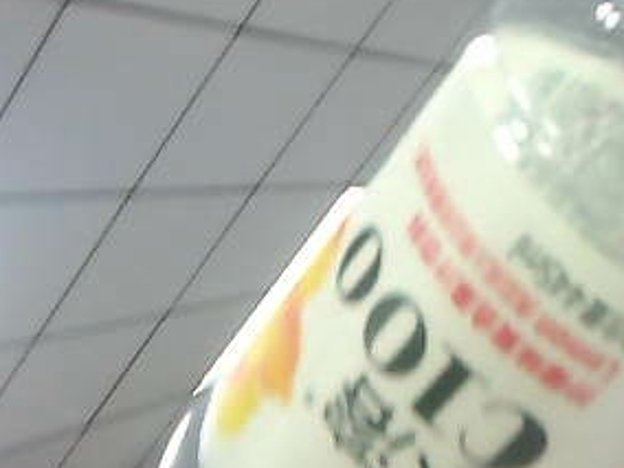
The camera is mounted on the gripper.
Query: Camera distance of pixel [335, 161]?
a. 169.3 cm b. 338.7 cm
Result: b
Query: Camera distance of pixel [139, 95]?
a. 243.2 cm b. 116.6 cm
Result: a
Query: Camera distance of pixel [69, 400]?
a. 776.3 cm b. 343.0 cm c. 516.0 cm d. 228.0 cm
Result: b
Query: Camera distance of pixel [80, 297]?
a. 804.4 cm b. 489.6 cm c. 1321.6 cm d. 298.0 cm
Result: d
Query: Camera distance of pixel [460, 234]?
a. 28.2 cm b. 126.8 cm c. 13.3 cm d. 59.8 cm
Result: c
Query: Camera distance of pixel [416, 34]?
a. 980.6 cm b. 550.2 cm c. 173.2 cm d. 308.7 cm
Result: d
